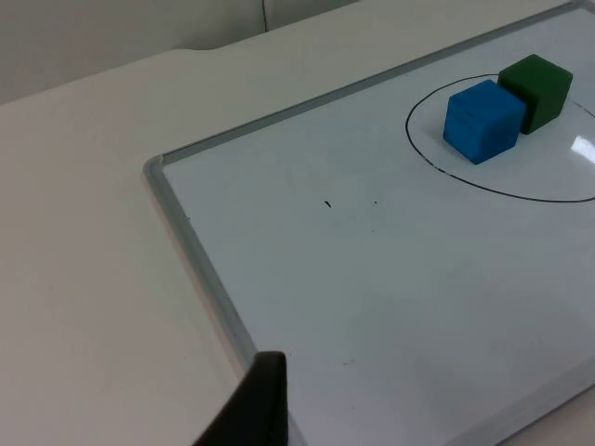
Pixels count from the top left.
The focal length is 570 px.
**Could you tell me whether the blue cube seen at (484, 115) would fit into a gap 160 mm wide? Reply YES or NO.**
YES

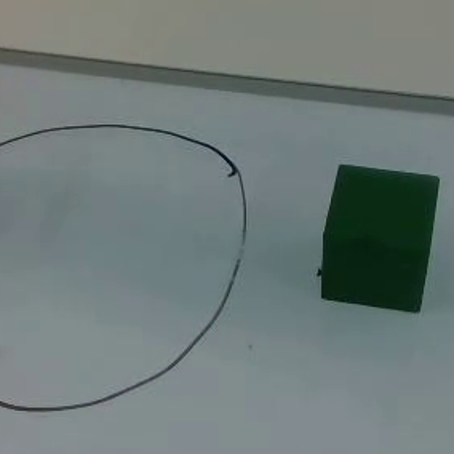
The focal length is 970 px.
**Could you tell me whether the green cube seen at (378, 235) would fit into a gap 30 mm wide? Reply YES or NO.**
NO

